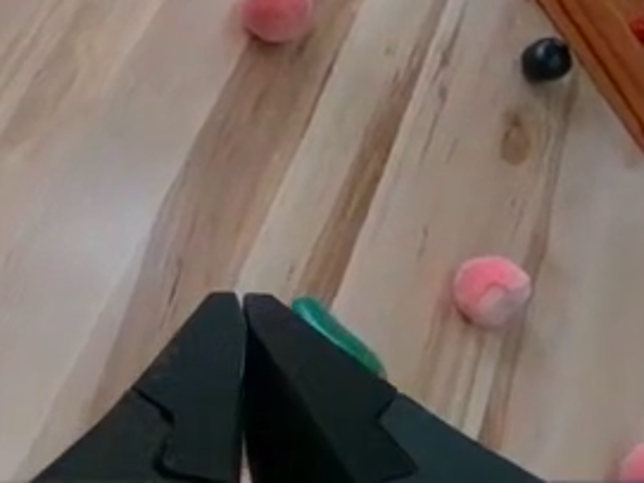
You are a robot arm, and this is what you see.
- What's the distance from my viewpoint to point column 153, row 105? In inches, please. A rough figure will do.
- Roughly 13 in from the viewpoint.
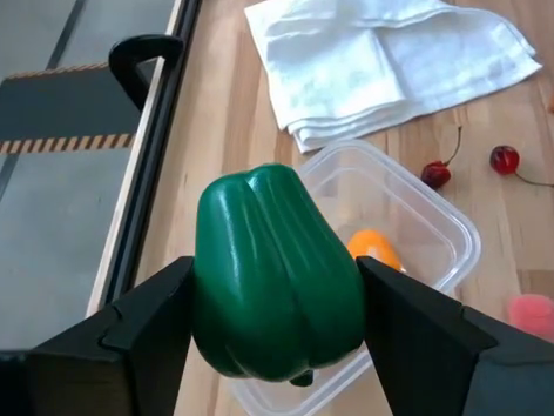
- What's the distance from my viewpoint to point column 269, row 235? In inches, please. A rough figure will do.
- Roughly 4 in from the viewpoint.
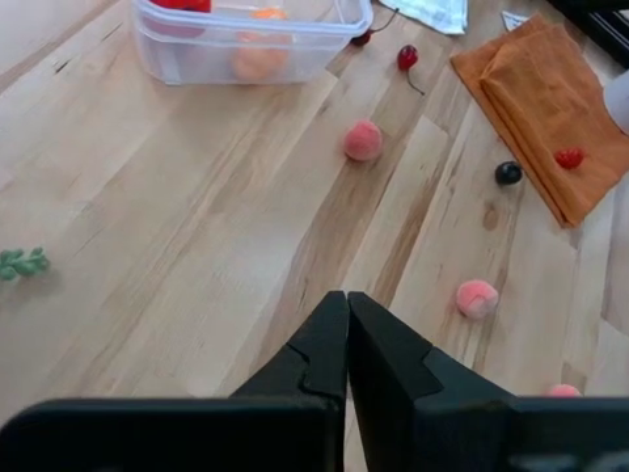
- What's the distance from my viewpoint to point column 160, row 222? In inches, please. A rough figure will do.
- Roughly 11 in from the viewpoint.
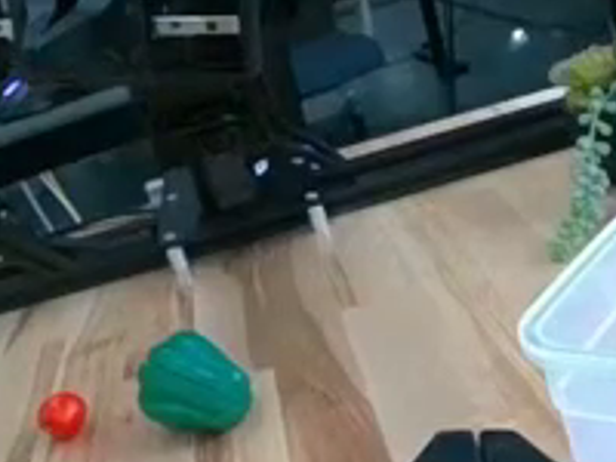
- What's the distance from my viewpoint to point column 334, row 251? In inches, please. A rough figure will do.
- Roughly 27 in from the viewpoint.
